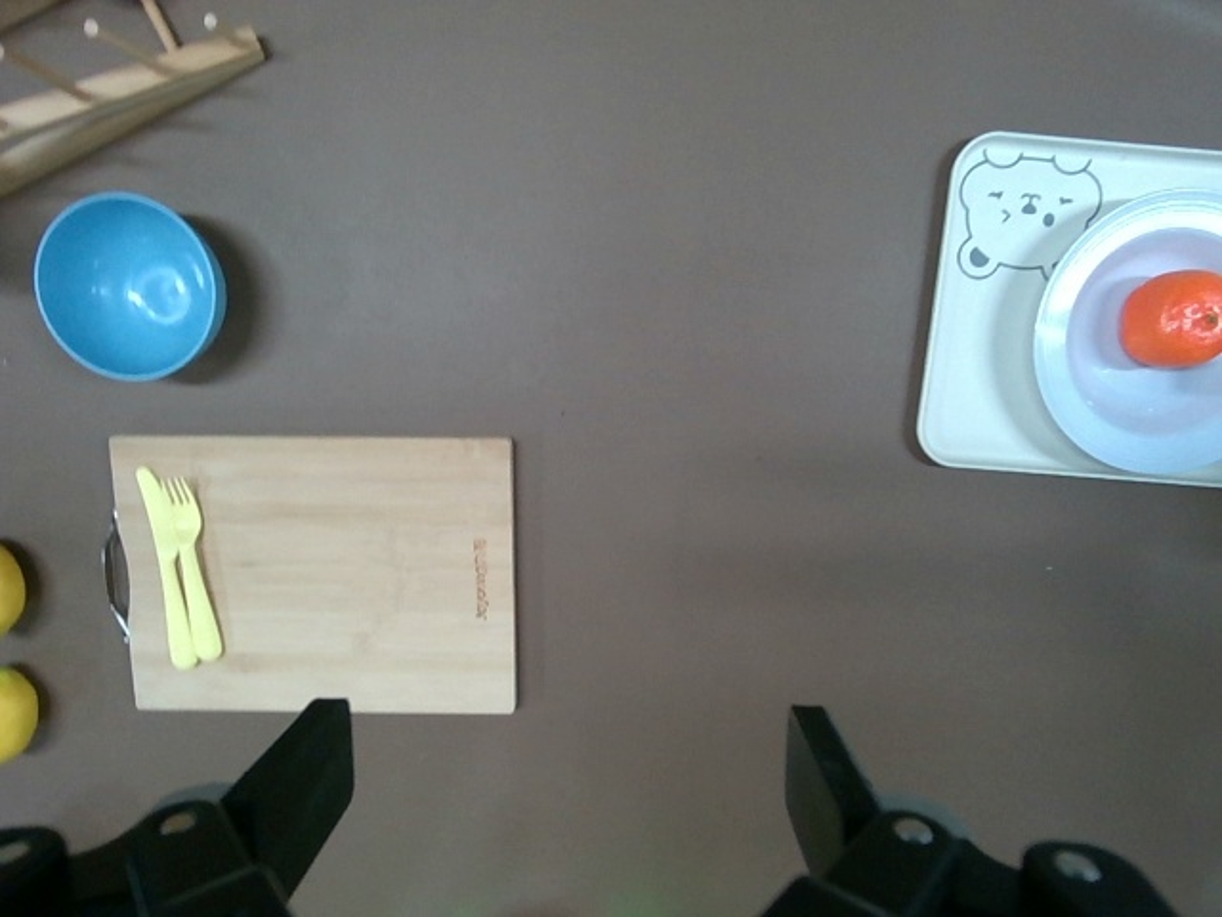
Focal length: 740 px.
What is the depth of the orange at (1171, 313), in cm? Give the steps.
True size ~ 7.0 cm
Endpoints: (1171, 274), (1171, 365)
Size in the image = 365 - 274 = 91 px
Distance from the camera = focal length * true size / size in the image = 740 * 7.0 / 91 = 56.9 cm
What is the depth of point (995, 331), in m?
0.608
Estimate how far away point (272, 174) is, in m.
0.583
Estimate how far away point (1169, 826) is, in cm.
67.5
